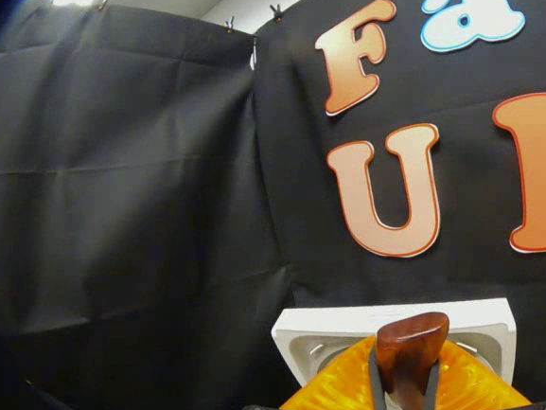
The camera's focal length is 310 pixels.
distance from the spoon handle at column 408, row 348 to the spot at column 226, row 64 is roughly 44.1 inches
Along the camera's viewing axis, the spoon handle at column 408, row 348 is 3.3 inches out.
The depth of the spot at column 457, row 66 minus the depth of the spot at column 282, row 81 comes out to -18.3 inches.
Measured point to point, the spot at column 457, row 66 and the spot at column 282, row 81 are 23.1 inches apart.
